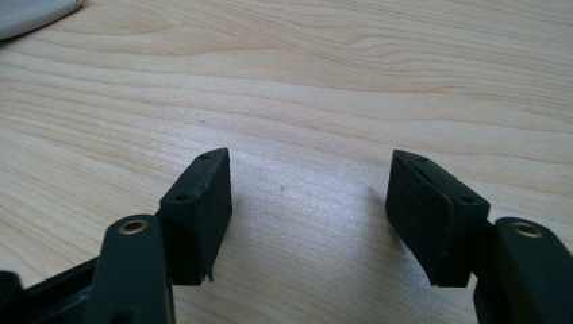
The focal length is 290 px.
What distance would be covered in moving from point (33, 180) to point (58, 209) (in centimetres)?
1.9

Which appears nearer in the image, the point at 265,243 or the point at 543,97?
the point at 265,243

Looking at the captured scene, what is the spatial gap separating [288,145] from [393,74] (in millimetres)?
65

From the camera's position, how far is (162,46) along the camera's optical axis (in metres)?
0.15

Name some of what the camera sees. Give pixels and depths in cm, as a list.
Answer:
- cloth (31, 14): 15.6 cm

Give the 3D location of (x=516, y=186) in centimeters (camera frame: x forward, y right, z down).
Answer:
(11.2, 8.9, 1.0)

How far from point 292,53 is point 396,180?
0.09m

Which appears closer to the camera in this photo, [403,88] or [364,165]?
[364,165]

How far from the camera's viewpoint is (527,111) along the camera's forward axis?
13.0 cm

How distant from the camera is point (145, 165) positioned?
0.378ft

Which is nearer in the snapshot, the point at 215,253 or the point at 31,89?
the point at 215,253

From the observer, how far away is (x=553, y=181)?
4.45 inches

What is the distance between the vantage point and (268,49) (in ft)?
0.49

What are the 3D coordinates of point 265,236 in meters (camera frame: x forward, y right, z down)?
(0.102, -0.007, 0.026)

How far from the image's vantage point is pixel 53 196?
0.356ft

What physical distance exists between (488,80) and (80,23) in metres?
0.21

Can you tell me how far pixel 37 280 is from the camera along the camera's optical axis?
0.309ft

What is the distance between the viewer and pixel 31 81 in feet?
0.45
